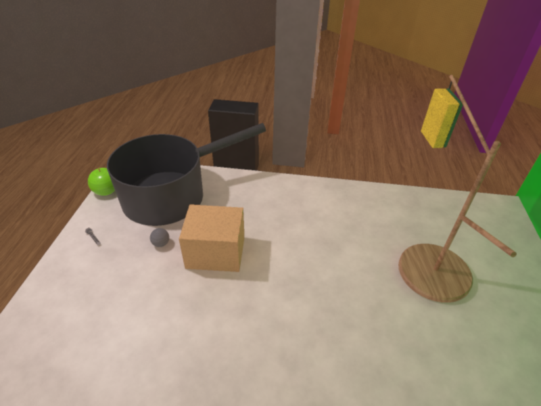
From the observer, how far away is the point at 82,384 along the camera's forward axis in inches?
23.96

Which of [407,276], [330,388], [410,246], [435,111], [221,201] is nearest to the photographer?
[330,388]

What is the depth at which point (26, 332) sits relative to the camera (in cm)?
67.1

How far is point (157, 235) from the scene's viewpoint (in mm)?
794

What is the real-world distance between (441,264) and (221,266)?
0.441m

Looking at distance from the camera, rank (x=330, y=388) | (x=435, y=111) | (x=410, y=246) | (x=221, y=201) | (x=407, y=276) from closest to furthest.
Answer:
1. (x=330, y=388)
2. (x=435, y=111)
3. (x=407, y=276)
4. (x=410, y=246)
5. (x=221, y=201)

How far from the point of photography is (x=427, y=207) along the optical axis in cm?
92.6

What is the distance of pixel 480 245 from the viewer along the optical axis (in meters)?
0.839

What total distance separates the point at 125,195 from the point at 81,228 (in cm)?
13.7

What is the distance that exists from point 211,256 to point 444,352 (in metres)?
0.446

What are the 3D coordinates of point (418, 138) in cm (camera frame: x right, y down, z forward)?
(103.2, -45.1, 270.5)

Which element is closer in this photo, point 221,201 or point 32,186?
point 221,201

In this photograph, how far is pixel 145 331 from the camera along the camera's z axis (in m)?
0.676

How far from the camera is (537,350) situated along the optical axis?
0.663 metres

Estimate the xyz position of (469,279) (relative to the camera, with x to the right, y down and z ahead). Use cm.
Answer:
(38.8, 14.9, 75.3)

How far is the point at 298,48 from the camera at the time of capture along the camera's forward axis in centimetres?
194.0

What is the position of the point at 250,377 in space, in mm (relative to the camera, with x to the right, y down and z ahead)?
(-32, 279, 621)

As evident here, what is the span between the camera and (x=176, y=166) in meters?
0.990

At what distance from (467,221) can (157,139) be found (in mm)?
696

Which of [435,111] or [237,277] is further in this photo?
[237,277]

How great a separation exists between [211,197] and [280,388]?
47.5cm

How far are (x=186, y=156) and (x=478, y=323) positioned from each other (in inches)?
28.16
